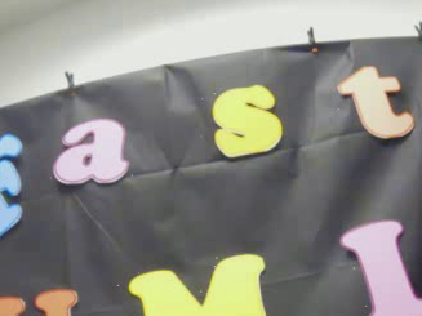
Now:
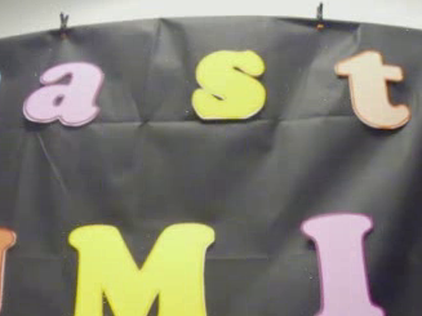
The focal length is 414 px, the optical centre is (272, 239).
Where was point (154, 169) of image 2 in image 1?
[194, 211]
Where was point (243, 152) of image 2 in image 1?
[272, 182]
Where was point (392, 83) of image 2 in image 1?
[392, 93]
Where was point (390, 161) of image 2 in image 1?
[406, 167]
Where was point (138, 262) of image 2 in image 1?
[199, 298]
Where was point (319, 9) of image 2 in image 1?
[310, 34]
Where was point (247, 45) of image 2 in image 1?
[253, 80]
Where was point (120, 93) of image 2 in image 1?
[145, 144]
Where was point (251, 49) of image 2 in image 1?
[257, 83]
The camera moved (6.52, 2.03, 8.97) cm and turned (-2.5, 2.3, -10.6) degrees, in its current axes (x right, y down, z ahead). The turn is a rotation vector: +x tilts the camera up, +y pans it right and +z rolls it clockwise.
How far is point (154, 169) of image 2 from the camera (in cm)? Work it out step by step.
In image 1: (194, 211)
Lens distortion: too large to triangulate
Estimated depth ≈ 97.6 cm
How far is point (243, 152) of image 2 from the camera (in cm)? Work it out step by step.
In image 1: (272, 182)
Lens distortion: too large to triangulate
Estimated depth ≈ 100.5 cm
